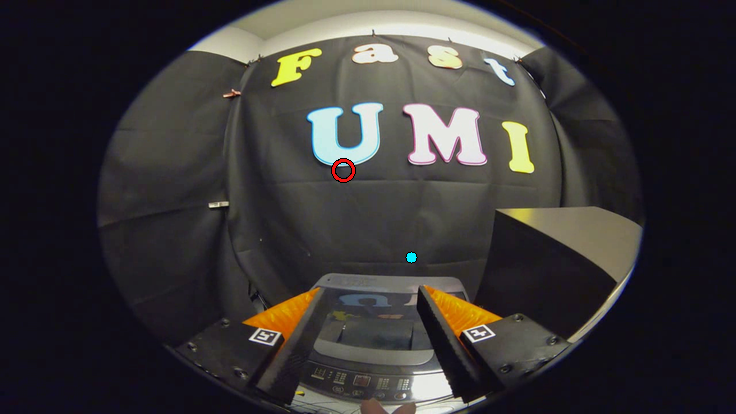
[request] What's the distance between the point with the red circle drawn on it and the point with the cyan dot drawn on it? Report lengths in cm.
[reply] 49.5 cm.
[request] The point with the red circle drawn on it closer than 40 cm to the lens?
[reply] No.
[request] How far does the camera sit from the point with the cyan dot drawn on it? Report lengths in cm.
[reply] 76.6 cm.
